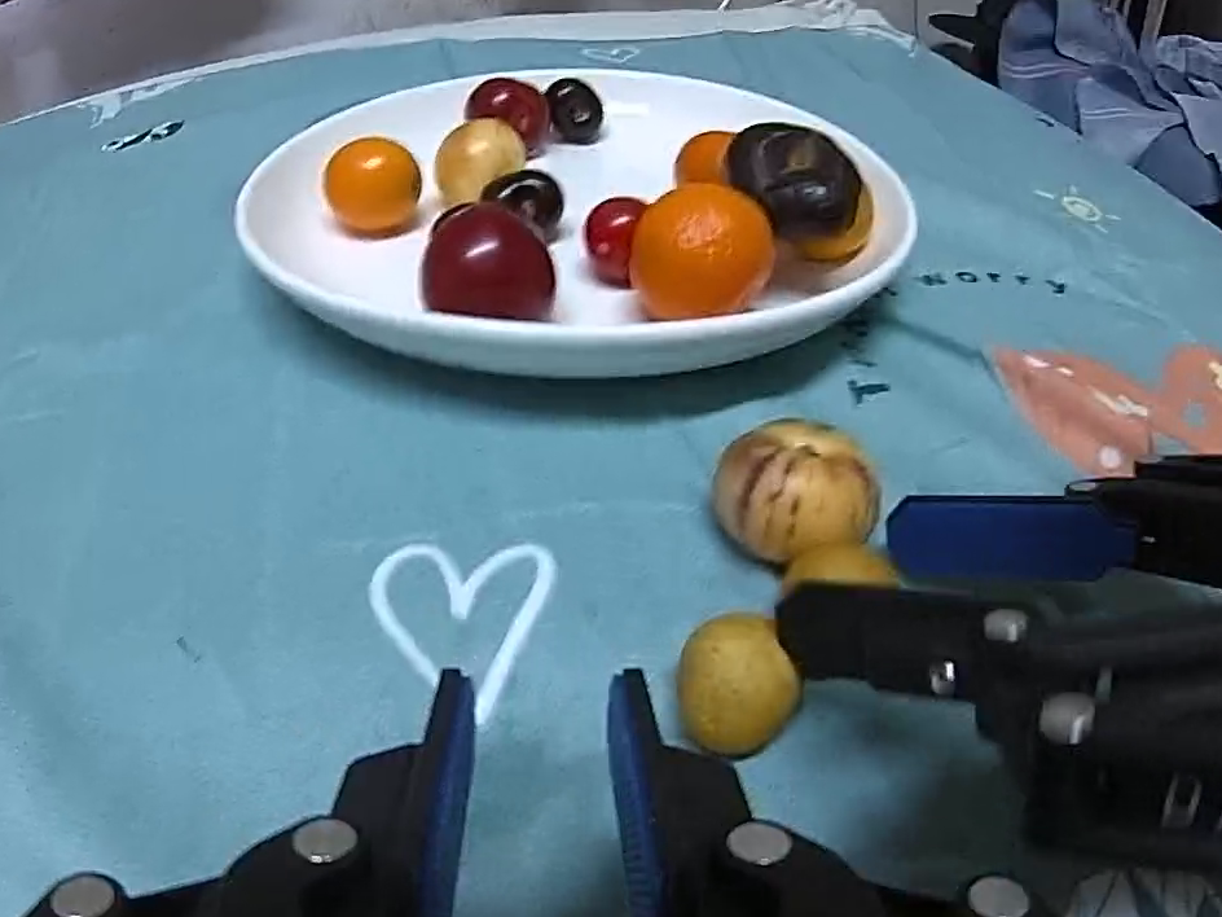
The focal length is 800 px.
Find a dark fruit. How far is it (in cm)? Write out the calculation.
Location: (482, 264)
Edge pixels: (424, 253), (552, 266)
Size in the image = √((552 − 424)² + (266 − 253)²) = 129 px
Physical size ≈ 3.7 cm
Distance from the camera = focal length × physical size ÷ size in the image = 800 × 3.7 ÷ 129 = 22.9 cm
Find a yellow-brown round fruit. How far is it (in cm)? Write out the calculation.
Location: (741, 685)
Edge pixels: (681, 712), (789, 658)
Size in the image = √((789 − 681)² + (712 − 658)²) = 121 px
Physical size ≈ 2.3 cm
Distance from the camera = focal length × physical size ÷ size in the image = 800 × 2.3 ÷ 121 = 15.2 cm
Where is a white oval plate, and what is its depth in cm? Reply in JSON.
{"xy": [640, 101], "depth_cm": 36.4}
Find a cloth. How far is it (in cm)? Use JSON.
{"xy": [1165, 95], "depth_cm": 76.1}
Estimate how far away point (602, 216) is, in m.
0.248
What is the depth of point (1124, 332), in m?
0.254
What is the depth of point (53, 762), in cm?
14.5
